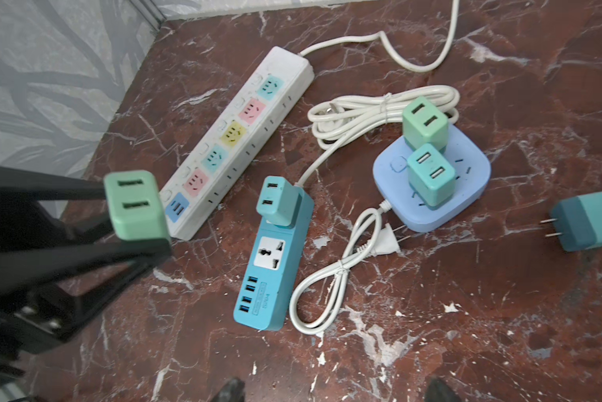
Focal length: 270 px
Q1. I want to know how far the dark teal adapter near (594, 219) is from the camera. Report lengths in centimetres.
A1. 22.4

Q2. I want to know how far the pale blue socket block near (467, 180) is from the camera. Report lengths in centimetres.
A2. 26.3

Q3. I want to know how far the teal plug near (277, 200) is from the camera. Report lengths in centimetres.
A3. 27.4

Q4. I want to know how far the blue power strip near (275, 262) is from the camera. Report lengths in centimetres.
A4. 31.0

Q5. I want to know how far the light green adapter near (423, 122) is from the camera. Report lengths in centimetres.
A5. 24.4

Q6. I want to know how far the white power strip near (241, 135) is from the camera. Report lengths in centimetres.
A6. 38.1

